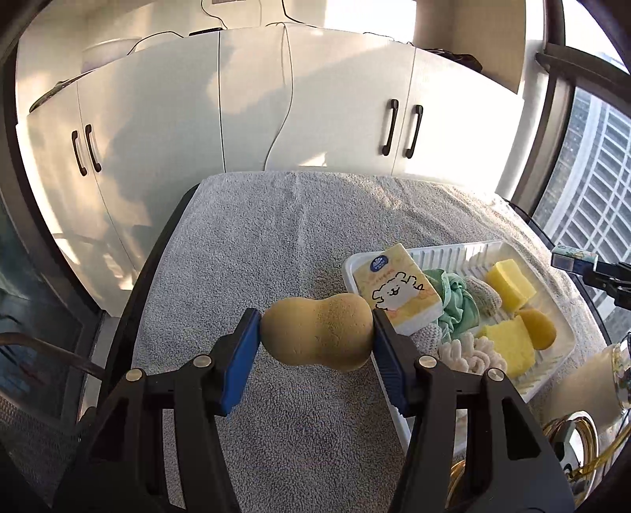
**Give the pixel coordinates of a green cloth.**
460,304

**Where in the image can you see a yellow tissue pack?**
398,294

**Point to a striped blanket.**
No striped blanket in view.

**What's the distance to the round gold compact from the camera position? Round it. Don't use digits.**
Can't see any round gold compact.

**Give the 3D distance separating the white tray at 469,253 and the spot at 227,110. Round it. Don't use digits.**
Forty-eight centimetres.

